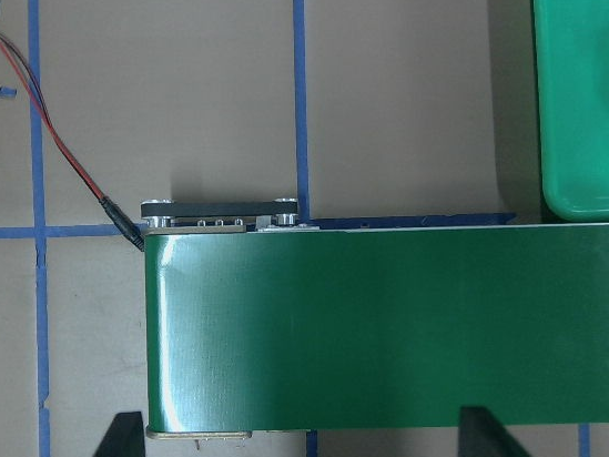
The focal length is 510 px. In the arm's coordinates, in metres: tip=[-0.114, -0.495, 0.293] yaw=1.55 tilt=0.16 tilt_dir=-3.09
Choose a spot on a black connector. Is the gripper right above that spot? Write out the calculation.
Black connector: at (132, 233)
Spot straight below the gripper: (280, 326)
Error right in the picture ≈ -0.129 m
Error up in the picture ≈ 0.076 m
Picture right, in the arm's axes = (cos(yaw), sin(yaw)) = (cos(1.55), sin(1.55)) = (0.021, 1.000)
Picture up, in the arm's axes = (-sin(yaw), cos(yaw)) = (-1.000, 0.021)
Move = error right * picture right + error up * picture up = -0.129 * (0.021, 1.000) + 0.076 * (-1.000, 0.021) = (-0.079, -0.127) m
Target = tip + move = (-0.114, -0.495) + (-0.079, -0.127) = (-0.193, -0.622) m
Length of the move = sqrt((-0.079)^2 + (-0.127)^2) = 0.150 m
Lined up (within 0.02 m)? 0.150 >= 0.02, so no
